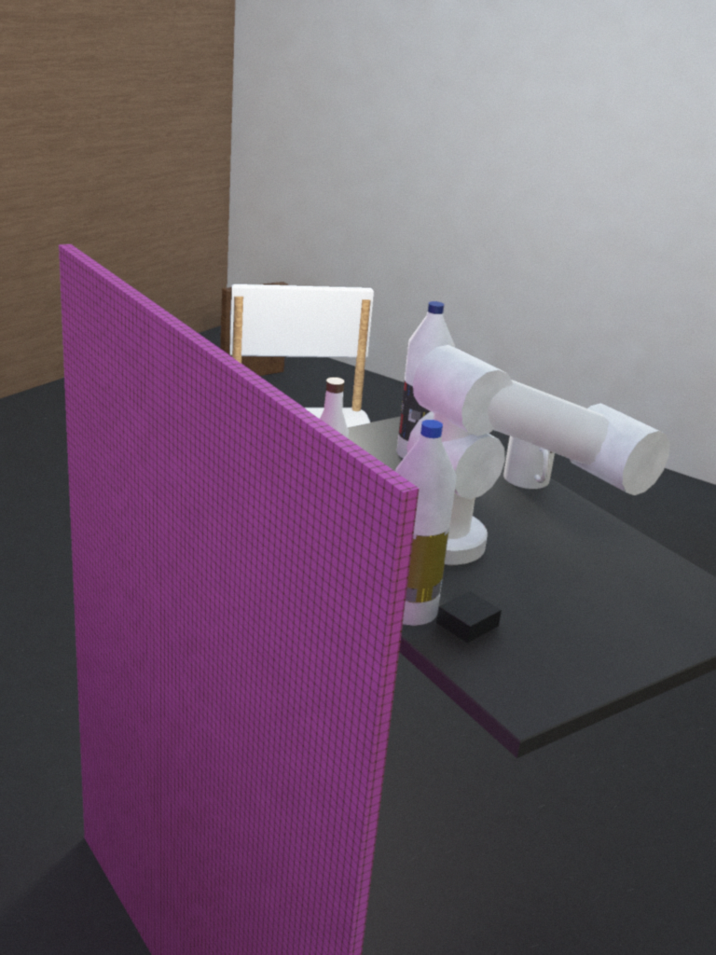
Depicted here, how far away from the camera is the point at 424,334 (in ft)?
6.571

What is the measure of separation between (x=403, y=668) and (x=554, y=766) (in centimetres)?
50.7

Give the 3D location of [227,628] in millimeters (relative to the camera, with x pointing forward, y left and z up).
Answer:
(1465, 180, -207)

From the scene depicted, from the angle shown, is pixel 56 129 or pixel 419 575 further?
pixel 56 129

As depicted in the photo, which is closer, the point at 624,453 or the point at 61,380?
the point at 624,453

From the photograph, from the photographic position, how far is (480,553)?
5.849 feet

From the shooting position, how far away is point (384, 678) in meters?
1.155

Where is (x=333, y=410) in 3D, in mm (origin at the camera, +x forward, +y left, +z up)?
(1836, 43, 115)

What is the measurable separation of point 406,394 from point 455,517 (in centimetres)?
38.7

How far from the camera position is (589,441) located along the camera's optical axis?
1.662 m

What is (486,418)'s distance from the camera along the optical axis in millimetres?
1663

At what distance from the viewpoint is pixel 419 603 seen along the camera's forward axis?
158.3 centimetres

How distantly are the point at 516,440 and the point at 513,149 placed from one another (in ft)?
8.211

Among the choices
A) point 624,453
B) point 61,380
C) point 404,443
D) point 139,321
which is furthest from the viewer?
point 61,380

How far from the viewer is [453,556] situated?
1.750 metres

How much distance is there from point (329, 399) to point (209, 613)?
486 mm

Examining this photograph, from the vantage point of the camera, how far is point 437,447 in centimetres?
149.8
